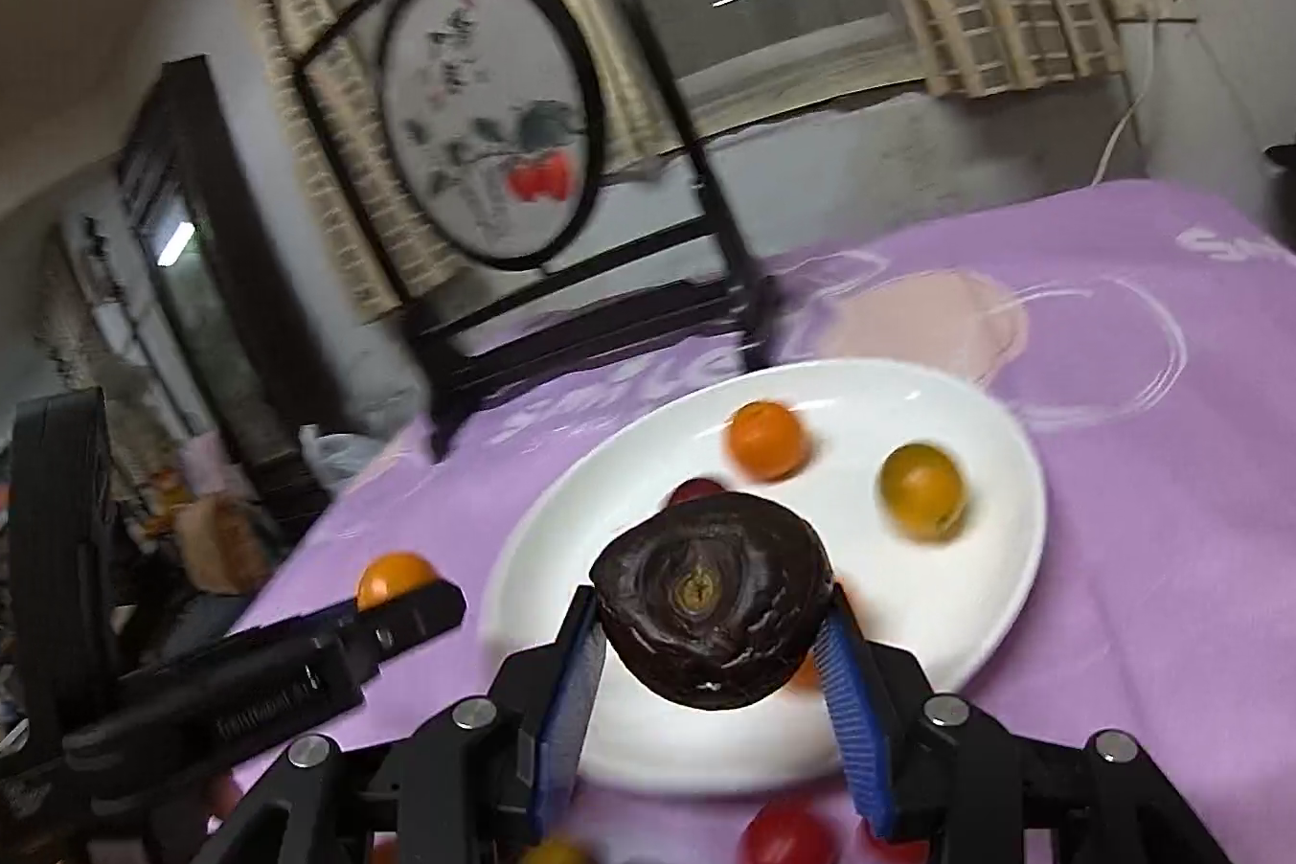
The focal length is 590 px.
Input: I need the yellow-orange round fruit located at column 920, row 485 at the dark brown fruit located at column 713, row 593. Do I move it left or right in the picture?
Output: Left
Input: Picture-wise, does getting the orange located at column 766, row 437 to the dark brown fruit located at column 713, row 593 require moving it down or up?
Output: Down
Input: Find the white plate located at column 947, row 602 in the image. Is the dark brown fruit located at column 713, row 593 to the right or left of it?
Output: Left
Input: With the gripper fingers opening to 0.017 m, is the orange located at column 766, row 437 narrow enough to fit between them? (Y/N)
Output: N
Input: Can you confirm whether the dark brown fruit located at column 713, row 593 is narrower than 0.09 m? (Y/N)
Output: Y
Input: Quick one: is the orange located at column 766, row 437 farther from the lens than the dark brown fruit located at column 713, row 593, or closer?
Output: Farther
